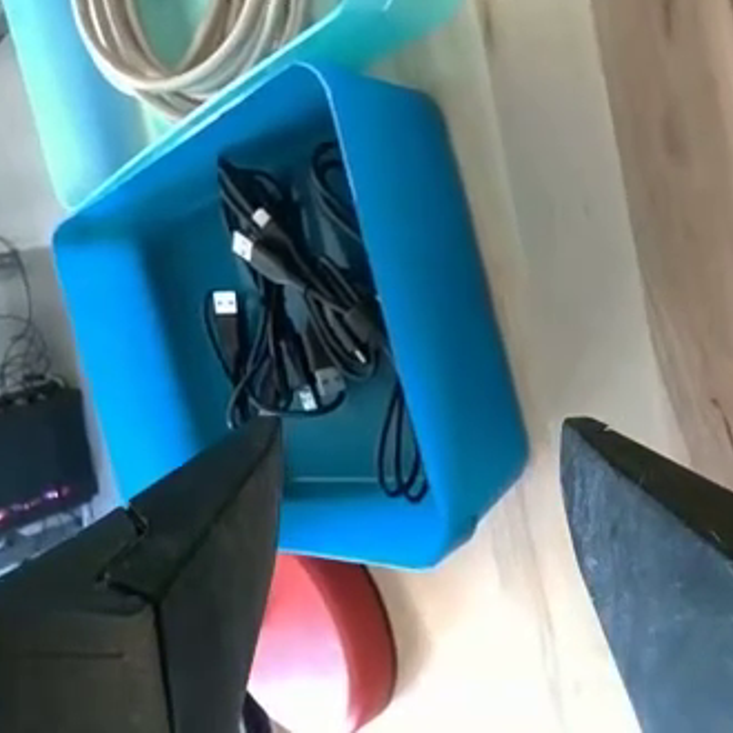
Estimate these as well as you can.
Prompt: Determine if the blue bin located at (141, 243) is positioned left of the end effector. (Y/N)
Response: Y

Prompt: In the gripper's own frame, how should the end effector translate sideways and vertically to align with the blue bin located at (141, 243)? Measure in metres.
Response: Shift 0.150 m left and 0.040 m down.

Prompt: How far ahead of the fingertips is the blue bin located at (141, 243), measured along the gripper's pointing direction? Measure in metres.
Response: About 0.342 m, forward only.

